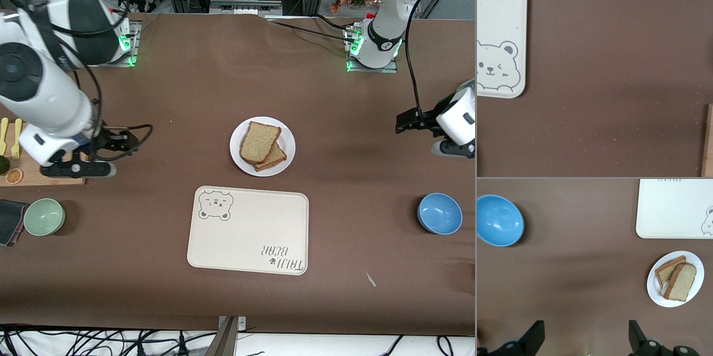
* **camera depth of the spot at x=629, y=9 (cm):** 47.5
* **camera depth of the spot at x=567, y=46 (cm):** 49.3
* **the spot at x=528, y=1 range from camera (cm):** 47.9
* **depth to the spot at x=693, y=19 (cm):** 47.4
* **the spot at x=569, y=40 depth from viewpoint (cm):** 49.1
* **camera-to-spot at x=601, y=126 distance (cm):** 52.3
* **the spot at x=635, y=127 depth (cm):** 52.0
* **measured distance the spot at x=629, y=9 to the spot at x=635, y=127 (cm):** 24.1
